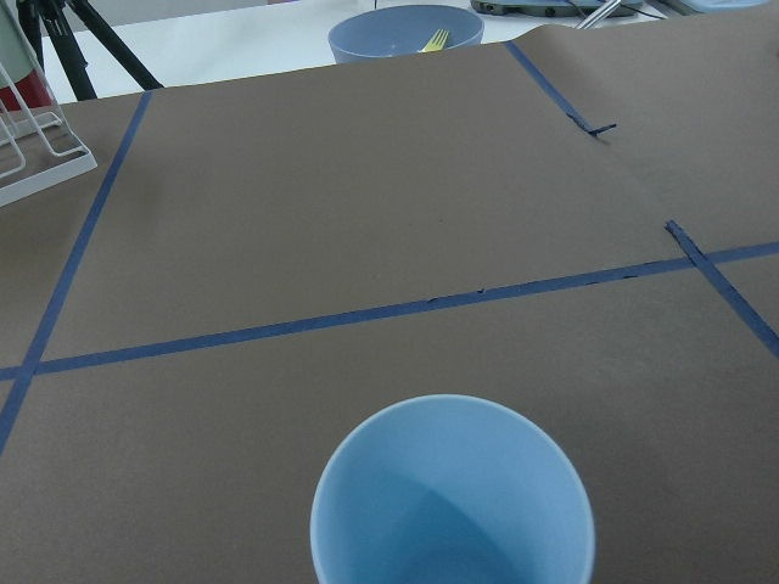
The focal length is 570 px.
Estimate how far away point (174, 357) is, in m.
0.322
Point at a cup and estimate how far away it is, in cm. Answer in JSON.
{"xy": [447, 489], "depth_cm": 20.7}
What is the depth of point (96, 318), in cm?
35.2
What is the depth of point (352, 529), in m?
0.185
